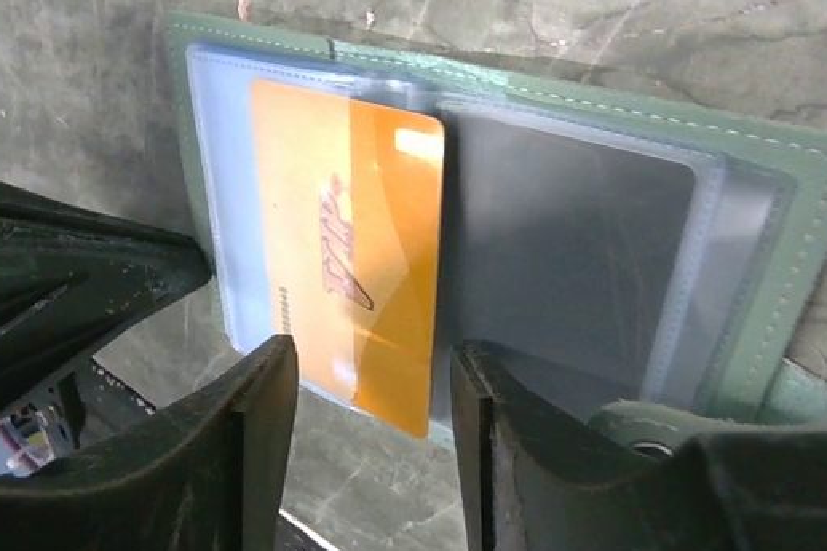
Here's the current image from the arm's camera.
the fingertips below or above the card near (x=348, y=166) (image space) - below
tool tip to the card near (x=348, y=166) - 4.3 cm
